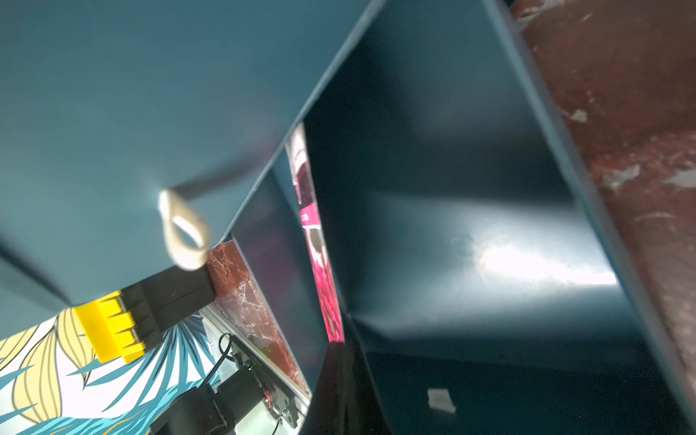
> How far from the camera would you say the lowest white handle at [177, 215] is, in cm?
That's 7.7 cm.
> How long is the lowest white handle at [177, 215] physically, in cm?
Roughly 2.3 cm at its longest.
